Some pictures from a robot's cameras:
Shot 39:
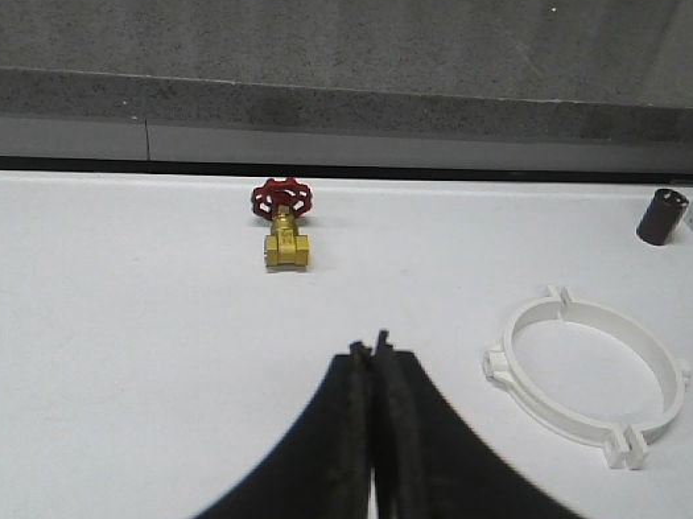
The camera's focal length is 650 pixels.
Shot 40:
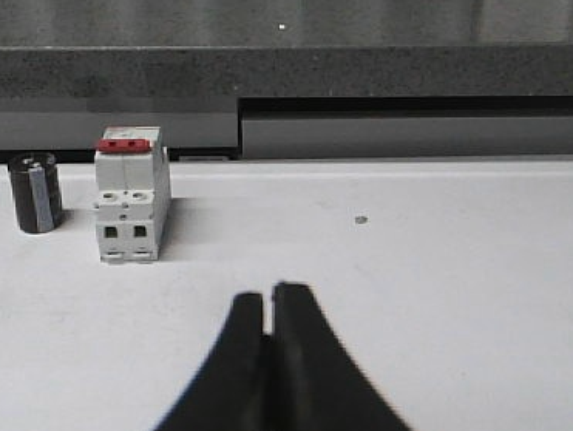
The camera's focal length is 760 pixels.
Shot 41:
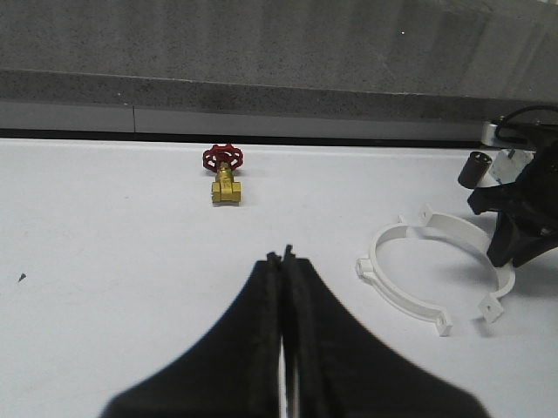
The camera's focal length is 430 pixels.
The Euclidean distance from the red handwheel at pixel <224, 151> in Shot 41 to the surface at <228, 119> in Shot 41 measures 8.4 cm.
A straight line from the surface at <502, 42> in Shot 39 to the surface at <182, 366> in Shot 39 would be 50.0 cm long.
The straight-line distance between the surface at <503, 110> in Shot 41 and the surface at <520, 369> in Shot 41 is 41.0 cm.
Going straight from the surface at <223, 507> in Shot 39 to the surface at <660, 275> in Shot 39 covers 58.0 cm.
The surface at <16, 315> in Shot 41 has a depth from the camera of 37.2 cm.
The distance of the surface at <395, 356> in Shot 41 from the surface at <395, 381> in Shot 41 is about 1.0 cm.
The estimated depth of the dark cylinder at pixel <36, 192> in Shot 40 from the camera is 47.3 cm.
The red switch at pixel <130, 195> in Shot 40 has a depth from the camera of 44.4 cm.
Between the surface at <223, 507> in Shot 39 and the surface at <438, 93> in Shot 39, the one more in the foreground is the surface at <223, 507> in Shot 39.
